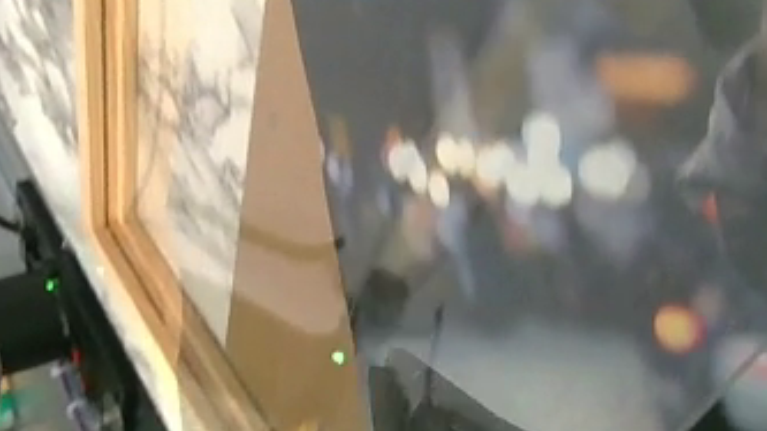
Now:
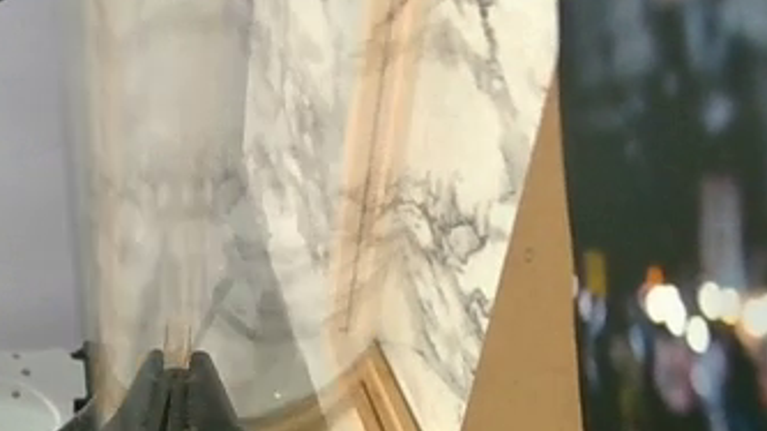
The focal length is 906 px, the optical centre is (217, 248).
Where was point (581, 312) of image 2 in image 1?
[330, 176]
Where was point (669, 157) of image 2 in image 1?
[394, 12]
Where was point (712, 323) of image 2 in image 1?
[451, 177]
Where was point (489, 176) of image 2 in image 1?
[225, 42]
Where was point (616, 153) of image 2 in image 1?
[343, 11]
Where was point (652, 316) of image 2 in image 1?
[396, 175]
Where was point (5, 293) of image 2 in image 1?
out of view
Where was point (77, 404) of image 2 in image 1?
out of view
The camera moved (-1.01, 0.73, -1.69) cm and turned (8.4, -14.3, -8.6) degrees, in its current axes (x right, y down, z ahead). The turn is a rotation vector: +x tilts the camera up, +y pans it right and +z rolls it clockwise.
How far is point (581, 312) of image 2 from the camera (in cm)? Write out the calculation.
Match in image 1: (330, 176)
Lens distortion: small
With the camera's turn undone = (330, 176) rotated by (-8.4, 14.3, 8.6) degrees = (572, 346)
Shift in y = 346 - 312 = 34 px
Pixels from centre = 346 - 248 = 98 px
Depth = (focal length * move down - pixels from centre * move ahead) / shift = (906 * 0.73 - 98 * (-1.69)) / 34 = (661.38 - (-165.62)) / 34 = 827 / 34 = 24.3 cm
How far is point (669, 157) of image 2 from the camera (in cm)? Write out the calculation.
Match in image 1: (394, 12)
Lens distortion: small
With the camera's turn undone = (394, 12) rotated by (-8.4, 14.3, 8.6) degrees = (664, 184)
Shift in y = 184 - 157 = 27 px
Pixels from centre = 184 - 248 = -64 px
Depth = (focal length * move down - pixels from centre * move ahead) / shift = (906 * 0.73 - (-64) * (-1.69)) / 27 = (661.38 - 108.16) / 27 = 553.22 / 27 = 20.5 cm
